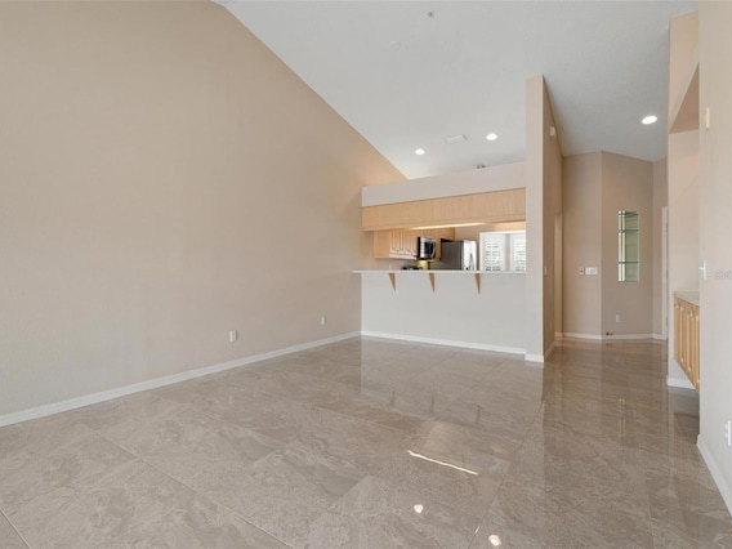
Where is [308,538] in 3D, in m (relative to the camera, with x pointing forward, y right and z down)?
(1.52, -0.25, 1.14)

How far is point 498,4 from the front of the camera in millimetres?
3641

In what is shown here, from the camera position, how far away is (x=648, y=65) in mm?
4116

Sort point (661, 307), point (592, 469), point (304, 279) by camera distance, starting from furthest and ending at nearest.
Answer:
point (661, 307) > point (304, 279) > point (592, 469)

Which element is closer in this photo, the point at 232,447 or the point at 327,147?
the point at 232,447

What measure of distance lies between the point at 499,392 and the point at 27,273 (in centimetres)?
419

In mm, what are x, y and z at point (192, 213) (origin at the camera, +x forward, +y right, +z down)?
(3850, -1939, -681)

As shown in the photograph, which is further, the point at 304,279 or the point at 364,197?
the point at 364,197

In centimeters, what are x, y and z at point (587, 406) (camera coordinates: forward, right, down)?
(309, 185, 111)

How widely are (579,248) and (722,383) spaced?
5.04 metres

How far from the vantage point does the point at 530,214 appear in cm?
455

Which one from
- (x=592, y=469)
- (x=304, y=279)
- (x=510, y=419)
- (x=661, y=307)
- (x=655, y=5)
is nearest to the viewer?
(x=592, y=469)

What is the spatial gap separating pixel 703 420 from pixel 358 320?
184 inches

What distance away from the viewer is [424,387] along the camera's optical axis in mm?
3567

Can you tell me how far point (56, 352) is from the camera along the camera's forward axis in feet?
9.44

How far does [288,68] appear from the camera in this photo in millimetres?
5055

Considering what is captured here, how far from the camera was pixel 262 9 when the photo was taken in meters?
4.17

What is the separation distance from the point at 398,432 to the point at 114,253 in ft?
9.85

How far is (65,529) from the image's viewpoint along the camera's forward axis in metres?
1.55

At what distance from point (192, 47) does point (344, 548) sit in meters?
4.76

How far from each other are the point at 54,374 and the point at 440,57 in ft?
17.2

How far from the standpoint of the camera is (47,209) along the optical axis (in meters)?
2.81
